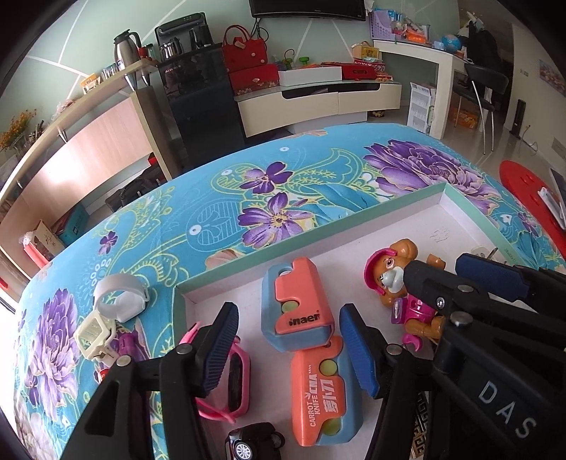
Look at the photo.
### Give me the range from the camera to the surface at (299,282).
5.5 inches

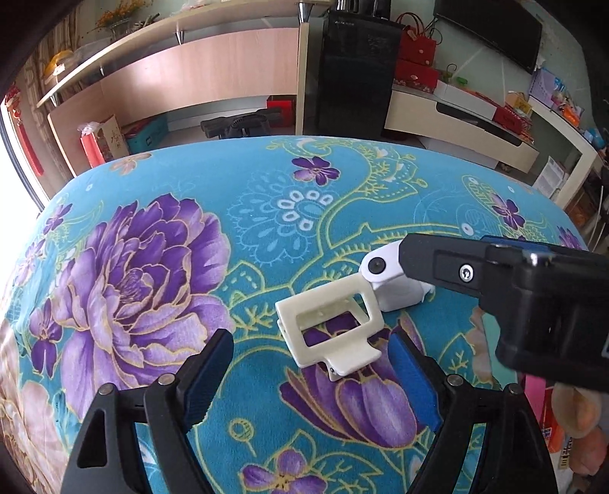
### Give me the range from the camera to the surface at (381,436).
4.0 inches

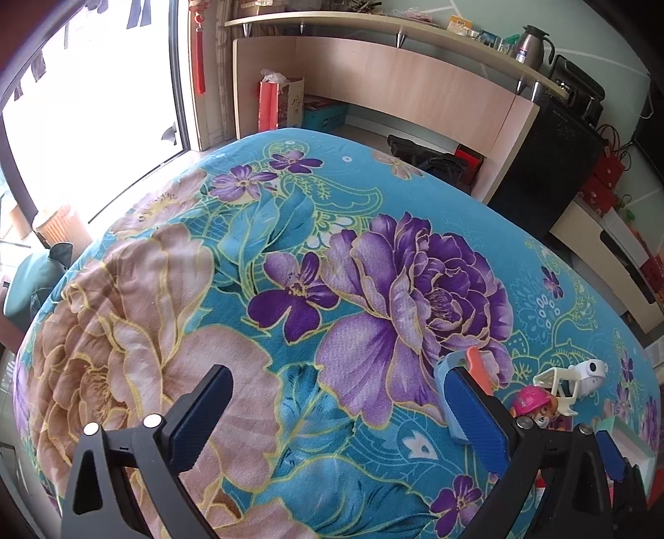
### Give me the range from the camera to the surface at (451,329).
7.7 inches

